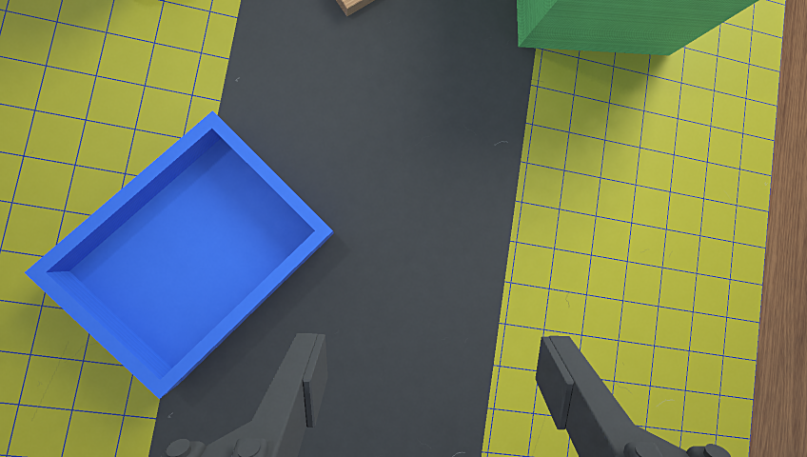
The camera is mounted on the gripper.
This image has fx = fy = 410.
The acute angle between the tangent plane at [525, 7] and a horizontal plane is 90 degrees.
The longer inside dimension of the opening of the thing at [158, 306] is 12.5 centimetres.
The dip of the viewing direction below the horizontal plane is 81 degrees.
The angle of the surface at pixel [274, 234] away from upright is 90 degrees.
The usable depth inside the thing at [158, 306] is 2.1 centimetres.
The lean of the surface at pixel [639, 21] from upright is 0 degrees.
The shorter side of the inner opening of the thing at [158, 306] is 9.0 centimetres.
